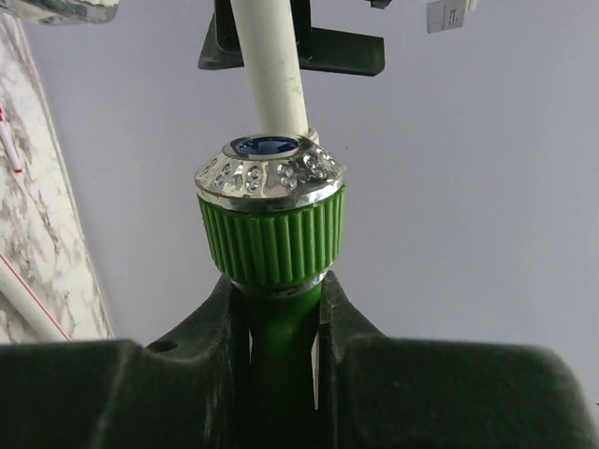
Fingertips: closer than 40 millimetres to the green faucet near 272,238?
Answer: No
